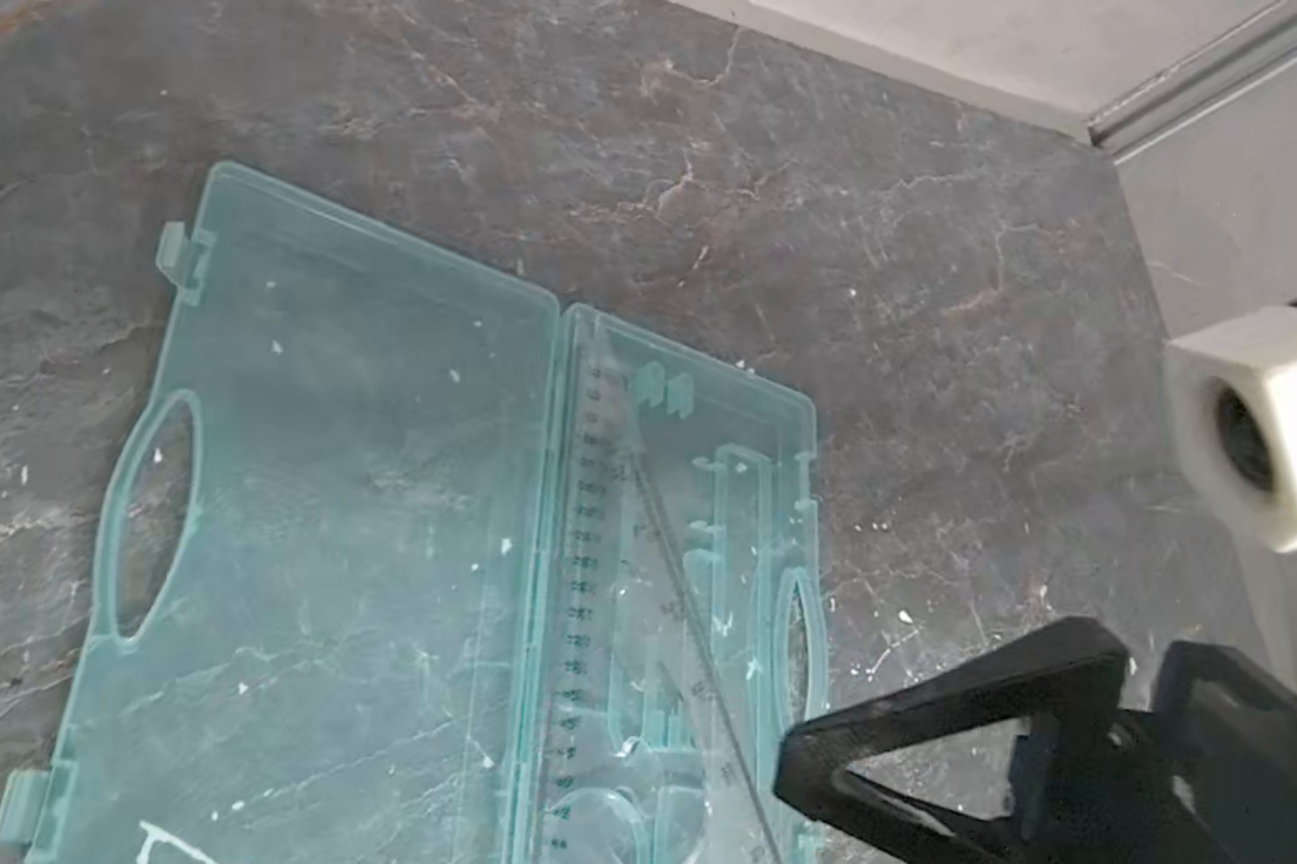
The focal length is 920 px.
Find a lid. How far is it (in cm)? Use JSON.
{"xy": [277, 782], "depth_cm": 30.3}
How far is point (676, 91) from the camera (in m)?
0.502
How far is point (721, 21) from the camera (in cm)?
54.0
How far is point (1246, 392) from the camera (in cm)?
14.2
